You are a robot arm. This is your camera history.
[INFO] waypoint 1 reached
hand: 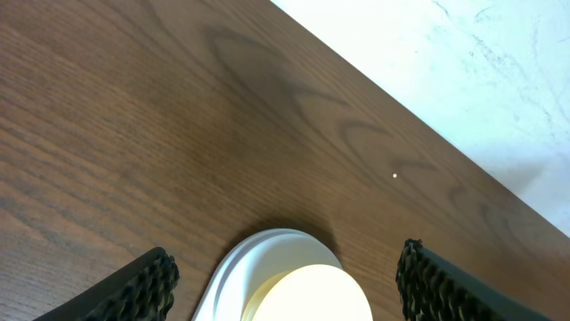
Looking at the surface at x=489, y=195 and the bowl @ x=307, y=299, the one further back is the surface at x=489, y=195.
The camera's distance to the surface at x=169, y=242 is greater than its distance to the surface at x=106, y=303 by 202 millimetres.
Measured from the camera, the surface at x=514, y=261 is 550 millimetres away.
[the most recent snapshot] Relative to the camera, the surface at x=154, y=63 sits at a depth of 288 millimetres.
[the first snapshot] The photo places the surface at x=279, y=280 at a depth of 222 millimetres.
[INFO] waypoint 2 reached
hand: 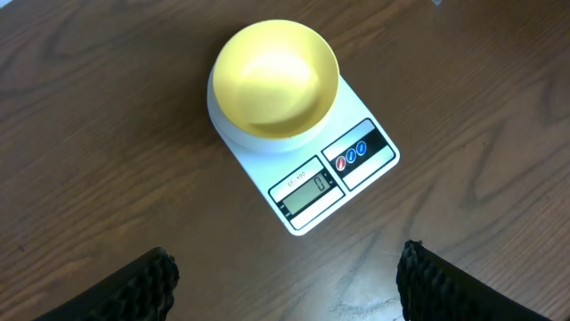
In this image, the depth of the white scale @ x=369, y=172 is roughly 321 millimetres.
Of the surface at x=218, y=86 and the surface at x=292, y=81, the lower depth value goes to the surface at x=218, y=86.
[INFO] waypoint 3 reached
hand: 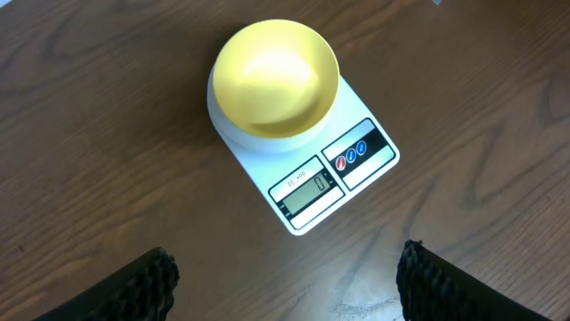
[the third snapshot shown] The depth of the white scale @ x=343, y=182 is 319 millimetres.
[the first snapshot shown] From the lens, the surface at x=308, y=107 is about 373 millimetres away.
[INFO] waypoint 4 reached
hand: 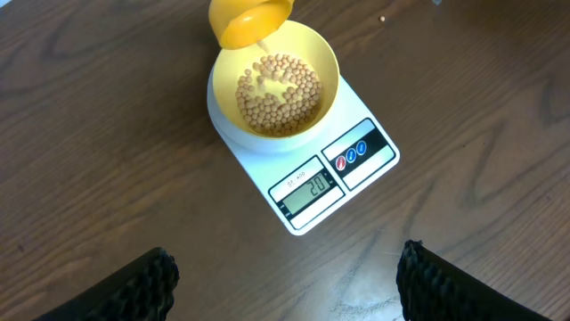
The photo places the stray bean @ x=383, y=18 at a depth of 368 millimetres.
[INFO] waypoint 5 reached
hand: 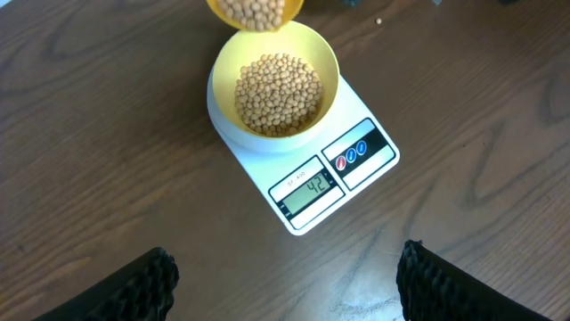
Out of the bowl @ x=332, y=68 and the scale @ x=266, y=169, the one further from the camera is the scale.
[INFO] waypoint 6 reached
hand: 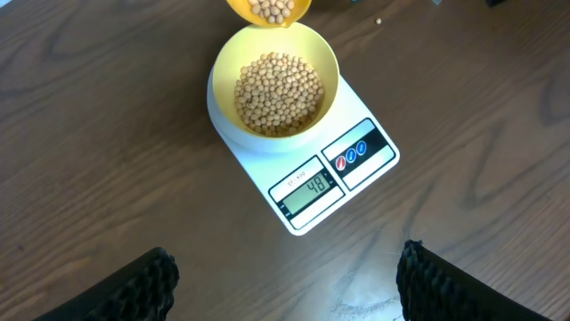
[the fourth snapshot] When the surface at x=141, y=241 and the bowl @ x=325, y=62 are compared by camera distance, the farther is the surface at x=141, y=241.
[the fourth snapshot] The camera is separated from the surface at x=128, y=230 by 333 millimetres.
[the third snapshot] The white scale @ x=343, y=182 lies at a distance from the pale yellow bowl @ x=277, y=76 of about 136 millimetres.
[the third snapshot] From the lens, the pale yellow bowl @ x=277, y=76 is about 315 millimetres away.
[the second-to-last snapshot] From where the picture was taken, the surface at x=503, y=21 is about 363 millimetres away.
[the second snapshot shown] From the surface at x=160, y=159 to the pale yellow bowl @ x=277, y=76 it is 169 millimetres.
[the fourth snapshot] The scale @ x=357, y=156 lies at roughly 321 millimetres from the camera.
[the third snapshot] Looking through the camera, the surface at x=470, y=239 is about 323 millimetres away.
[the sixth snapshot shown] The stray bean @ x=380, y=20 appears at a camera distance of 366 millimetres.
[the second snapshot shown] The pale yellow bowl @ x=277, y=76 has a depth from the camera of 315 millimetres.
